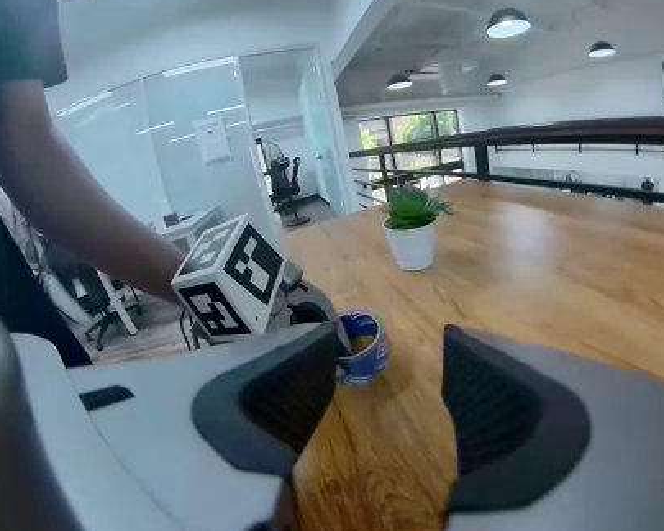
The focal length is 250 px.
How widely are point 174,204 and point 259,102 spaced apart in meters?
2.411

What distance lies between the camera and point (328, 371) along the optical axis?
0.107 m

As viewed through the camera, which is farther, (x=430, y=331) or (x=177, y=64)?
(x=177, y=64)

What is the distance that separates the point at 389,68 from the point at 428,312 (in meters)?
6.013

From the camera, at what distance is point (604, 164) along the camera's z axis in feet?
9.256

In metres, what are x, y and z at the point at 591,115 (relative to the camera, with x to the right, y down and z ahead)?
(5.124, -2.777, 2.639)

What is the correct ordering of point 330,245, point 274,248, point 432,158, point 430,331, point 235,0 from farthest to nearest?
point 432,158 > point 235,0 > point 330,245 > point 430,331 > point 274,248

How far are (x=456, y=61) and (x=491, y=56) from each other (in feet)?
4.493

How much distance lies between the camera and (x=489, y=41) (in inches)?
136.92

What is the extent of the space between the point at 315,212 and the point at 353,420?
14.683 ft

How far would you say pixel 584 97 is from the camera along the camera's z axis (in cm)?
257.5

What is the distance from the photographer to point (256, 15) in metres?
1.920

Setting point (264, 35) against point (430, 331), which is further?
point (264, 35)

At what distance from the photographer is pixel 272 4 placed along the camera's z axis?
1877mm

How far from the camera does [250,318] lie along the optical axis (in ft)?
0.649

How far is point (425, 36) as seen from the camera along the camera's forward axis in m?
3.546

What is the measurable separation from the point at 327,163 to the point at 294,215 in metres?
1.485

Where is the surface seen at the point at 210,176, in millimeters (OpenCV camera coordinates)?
(-1393, -931, 2620)

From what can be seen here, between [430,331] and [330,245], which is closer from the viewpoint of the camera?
[430,331]

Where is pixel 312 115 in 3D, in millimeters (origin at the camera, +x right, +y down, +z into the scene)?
(-368, -2149, 3229)

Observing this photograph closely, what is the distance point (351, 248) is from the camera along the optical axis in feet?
2.185

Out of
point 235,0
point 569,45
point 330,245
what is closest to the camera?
point 330,245

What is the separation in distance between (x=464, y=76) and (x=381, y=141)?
8.665 ft
